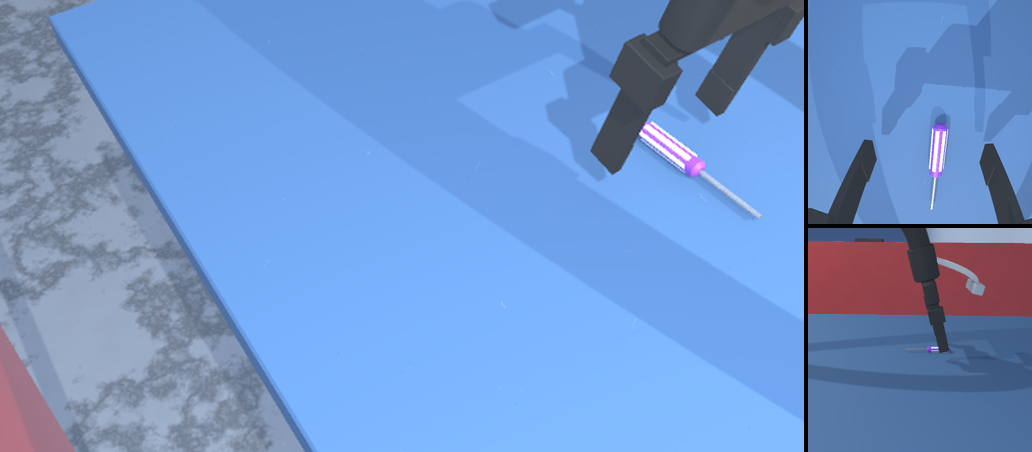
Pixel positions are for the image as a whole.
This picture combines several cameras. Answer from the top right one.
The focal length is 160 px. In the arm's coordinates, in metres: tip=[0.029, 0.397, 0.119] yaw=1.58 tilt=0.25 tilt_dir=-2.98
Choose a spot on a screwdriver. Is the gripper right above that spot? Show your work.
Screwdriver: at (937, 154)
Where the gripper would land: (929, 142)
Gap right in the image ≈ 0.008 m
Gap up in the image ≈ -0.006 m
Image right, in the arm's axes = (cos(yaw), sin(yaw)) = (cos(1.58), sin(1.58)) = (-0.009, 1.000)
Image up, in the arm's axes = (-sin(yaw), cos(yaw)) = (-1.000, -0.009)
Move = gap right × image right + gap up × image up = 0.008 × (-0.009, 1.000) + (-0.006) × (-1.000, -0.009) = (0.006, 0.008) m
New position = tip + move = (0.029, 0.397) + (0.006, 0.008) = (0.035, 0.405) m
Distance to move = √(0.006² + 0.008²) = 0.010 m
Lined up (within 0.02 m)? 0.010 < 0.02, so yes
